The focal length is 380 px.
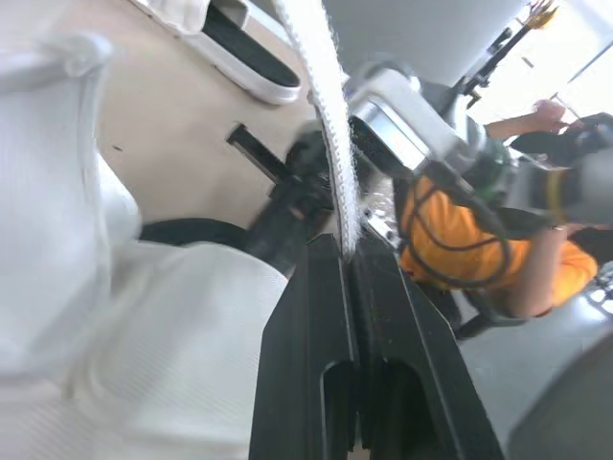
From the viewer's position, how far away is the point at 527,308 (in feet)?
2.907

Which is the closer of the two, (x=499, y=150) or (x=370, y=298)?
(x=370, y=298)

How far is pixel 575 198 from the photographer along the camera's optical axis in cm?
31.0

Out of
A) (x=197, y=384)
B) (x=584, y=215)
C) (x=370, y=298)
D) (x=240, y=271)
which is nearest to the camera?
(x=370, y=298)

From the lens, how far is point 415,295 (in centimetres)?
6.8

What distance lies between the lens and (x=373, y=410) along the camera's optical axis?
0.197 ft

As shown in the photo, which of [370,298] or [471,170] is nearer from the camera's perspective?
[370,298]

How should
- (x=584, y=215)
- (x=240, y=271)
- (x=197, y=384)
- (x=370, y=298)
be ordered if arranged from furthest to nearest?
(x=584, y=215)
(x=240, y=271)
(x=197, y=384)
(x=370, y=298)

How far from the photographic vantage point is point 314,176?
0.211 m

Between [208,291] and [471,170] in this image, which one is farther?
[471,170]

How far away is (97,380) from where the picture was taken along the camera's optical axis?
0.341 feet

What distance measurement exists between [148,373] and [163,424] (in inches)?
0.57

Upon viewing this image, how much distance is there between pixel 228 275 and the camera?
15.4 cm

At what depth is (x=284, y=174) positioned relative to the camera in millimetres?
236

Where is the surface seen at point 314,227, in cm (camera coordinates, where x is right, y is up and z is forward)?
(0.3, 0.0, 20.9)

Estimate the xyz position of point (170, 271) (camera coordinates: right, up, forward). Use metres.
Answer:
(-0.052, -0.016, 0.140)

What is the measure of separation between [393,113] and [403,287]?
12.0 centimetres

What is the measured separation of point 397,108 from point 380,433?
0.142 meters

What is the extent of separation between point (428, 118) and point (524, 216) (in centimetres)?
22.6

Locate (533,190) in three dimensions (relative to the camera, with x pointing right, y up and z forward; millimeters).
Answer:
(198, 33, 333)

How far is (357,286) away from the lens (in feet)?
0.231

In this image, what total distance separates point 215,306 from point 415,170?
0.360 ft

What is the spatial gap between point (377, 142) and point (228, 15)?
0.378 m
